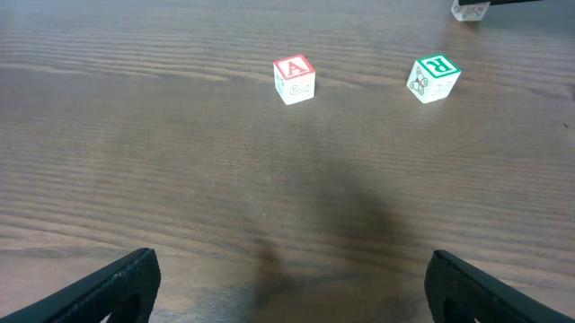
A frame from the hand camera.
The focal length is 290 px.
How far in the gripper's pointing direction does the white block seen at [470, 13] lie beyond the fingertips in cm? Answer in JSON.
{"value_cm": 32.5}
Relative to my gripper, is the white block seen at [470, 13] on the left or the right? Answer in JSON.
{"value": "right"}
As the gripper's camera sees it, which way, up or down, to aim at the white block seen at [470, 13]? Answer in JSON.
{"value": "up"}
